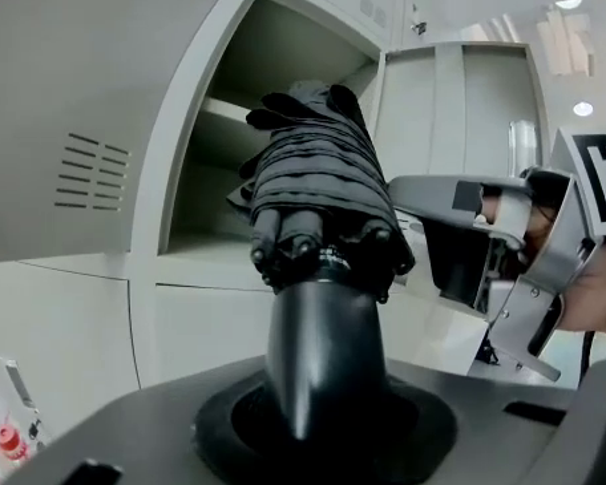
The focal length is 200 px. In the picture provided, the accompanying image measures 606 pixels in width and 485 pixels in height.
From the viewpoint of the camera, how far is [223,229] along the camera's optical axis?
1.897 ft

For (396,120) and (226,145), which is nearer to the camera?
(396,120)

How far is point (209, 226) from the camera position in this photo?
55.6 cm

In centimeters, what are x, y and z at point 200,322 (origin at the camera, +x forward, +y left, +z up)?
(20.9, 12.0, -9.1)

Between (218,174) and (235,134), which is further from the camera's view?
(218,174)

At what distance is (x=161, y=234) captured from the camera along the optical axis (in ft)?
0.620

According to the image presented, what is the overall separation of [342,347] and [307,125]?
0.355 feet

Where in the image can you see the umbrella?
(319, 201)

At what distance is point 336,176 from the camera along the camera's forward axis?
0.286 feet

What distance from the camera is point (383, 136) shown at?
293mm

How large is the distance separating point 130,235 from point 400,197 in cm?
25.6

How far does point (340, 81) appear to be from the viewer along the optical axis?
413 millimetres

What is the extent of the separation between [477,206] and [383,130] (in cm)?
25.9

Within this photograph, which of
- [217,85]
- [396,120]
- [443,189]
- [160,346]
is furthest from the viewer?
[217,85]

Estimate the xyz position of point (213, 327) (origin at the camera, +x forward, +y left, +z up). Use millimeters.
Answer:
(216, 107, -99)

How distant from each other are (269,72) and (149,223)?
1.556 feet

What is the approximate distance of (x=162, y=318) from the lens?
19.2cm

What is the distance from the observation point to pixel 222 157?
1.488 feet
